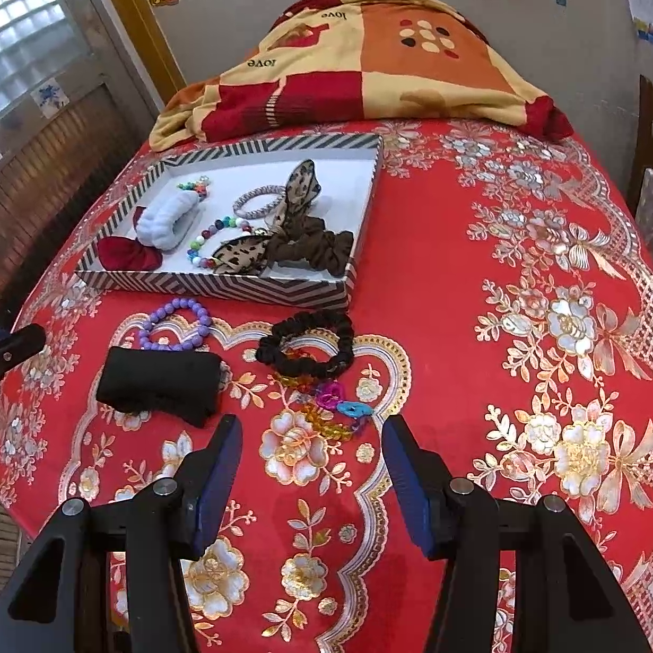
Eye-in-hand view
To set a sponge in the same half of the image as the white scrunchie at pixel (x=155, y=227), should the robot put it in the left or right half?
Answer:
left
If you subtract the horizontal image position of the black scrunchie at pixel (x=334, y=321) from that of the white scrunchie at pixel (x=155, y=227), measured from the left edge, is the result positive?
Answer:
no
